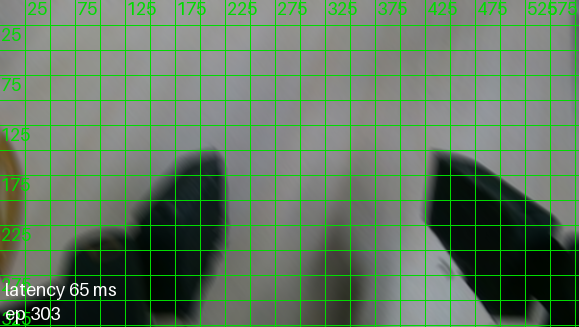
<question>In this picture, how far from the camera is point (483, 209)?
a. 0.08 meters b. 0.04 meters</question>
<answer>a</answer>
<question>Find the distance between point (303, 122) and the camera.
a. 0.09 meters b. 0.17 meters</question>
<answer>b</answer>
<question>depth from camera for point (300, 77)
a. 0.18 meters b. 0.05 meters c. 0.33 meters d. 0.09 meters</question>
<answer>a</answer>
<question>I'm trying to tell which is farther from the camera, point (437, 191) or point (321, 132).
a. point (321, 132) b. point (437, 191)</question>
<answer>a</answer>
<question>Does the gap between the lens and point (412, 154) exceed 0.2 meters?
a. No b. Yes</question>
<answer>a</answer>
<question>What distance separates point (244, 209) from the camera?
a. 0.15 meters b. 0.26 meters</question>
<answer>a</answer>
